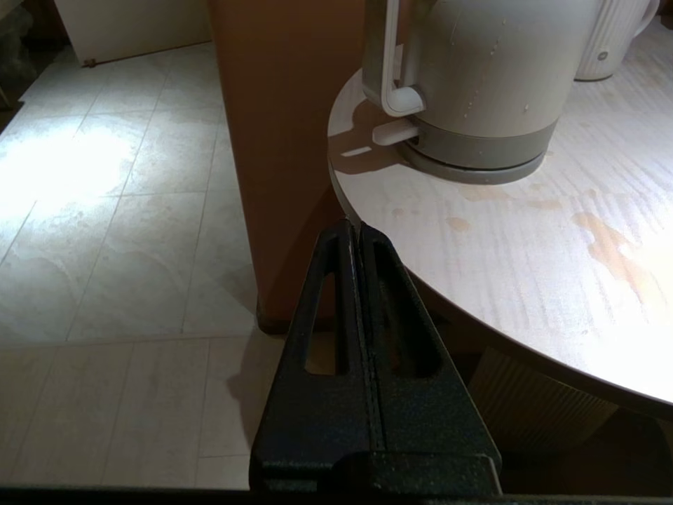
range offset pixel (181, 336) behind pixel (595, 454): 24.2 cm
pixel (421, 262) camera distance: 34.8 cm
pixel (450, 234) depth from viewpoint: 37.0 cm
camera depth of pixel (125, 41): 243.9 cm
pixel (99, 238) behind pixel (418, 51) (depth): 112.0 cm
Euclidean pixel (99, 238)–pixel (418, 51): 141.6 cm
